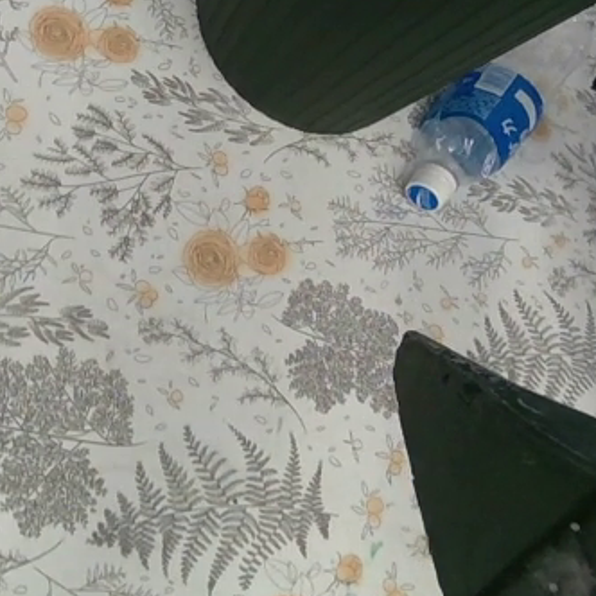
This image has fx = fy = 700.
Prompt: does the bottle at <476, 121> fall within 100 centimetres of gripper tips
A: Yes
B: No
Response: A

